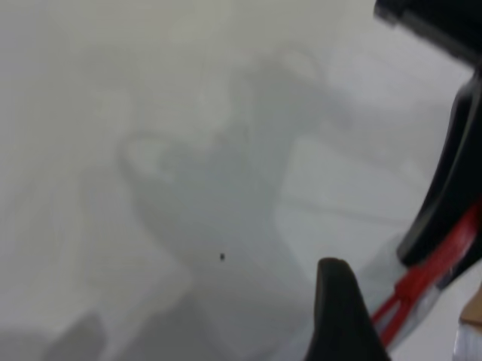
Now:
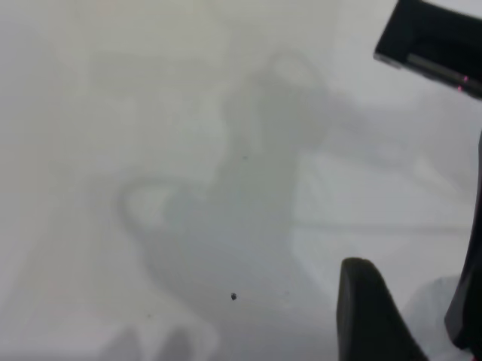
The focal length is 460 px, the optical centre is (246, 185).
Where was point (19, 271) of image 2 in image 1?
[28, 207]
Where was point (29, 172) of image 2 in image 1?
[46, 117]
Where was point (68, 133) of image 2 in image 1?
[85, 87]
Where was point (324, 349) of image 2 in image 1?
[302, 318]
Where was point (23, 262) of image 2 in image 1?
[33, 199]
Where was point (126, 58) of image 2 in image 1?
[146, 26]
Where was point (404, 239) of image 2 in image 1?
[386, 230]
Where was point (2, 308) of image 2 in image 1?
[9, 238]
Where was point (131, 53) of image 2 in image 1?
[151, 21]
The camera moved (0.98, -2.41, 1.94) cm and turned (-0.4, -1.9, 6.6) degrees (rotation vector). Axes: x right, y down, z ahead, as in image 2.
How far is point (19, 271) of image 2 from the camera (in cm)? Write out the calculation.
In image 1: (28, 207)
Lens distortion: small
Corrected for the turn = (28, 207) rotated by (0.4, 1.9, -6.6) degrees = (50, 227)
Shift in y = 227 - 271 = -44 px
Pixels from centre = 227 - 185 = 42 px
Depth = (focal length × move down - pixels from centre × move ahead) / shift = (460 × (-2.41) - 42 × 1.94) / (-44) = (-1108.6 - 81.48) / (-44) = -1190.08 / (-44) = 27.0 cm
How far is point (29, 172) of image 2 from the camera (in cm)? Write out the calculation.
In image 1: (46, 117)
Lens distortion: small
Corrected for the turn = (46, 117) rotated by (0.4, 1.9, -6.6) degrees = (57, 137)
Shift in y = 137 - 172 = -35 px
Pixels from centre = 137 - 185 = -48 px
Depth = (focal length × move down - pixels from centre × move ahead) / shift = (460 × (-2.41) - (-48) × 1.94) / (-35) = (-1108.6 - (-93.12)) / (-35) = -1015.48 / (-35) = 29.0 cm
